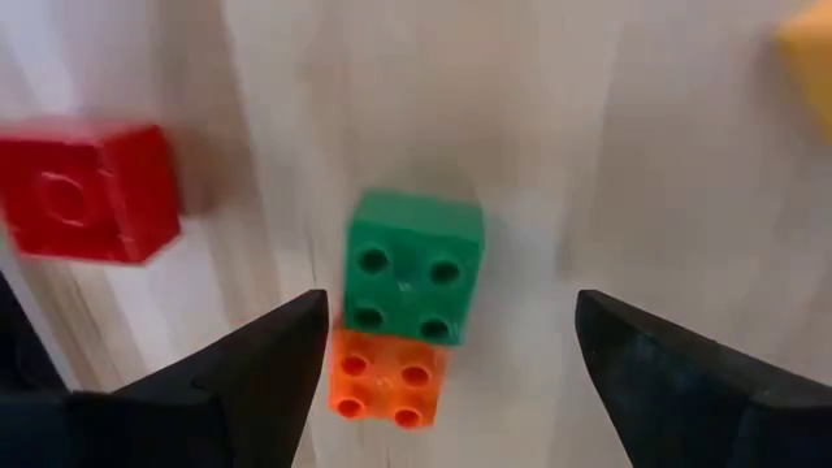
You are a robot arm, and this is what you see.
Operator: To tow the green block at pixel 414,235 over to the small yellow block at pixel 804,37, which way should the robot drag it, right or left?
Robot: Right.
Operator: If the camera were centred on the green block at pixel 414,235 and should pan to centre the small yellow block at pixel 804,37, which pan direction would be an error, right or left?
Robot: Left.
